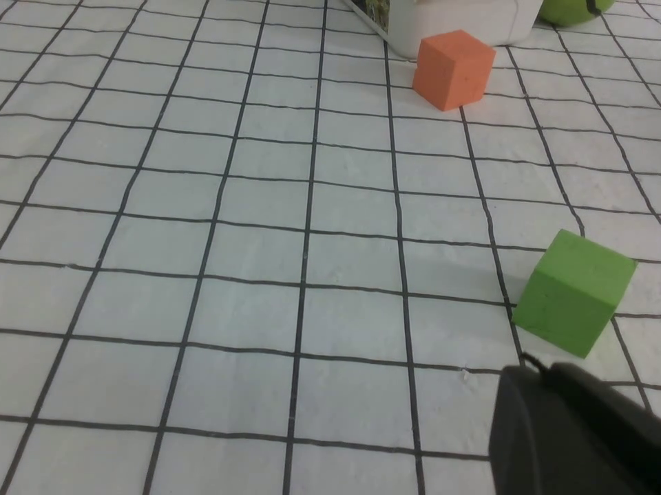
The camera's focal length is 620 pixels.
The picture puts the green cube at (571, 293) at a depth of 267 millimetres.
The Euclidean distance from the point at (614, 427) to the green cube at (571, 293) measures 184 millimetres.
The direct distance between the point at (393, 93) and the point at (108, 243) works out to 235 millimetres.
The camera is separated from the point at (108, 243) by 303 millimetres.
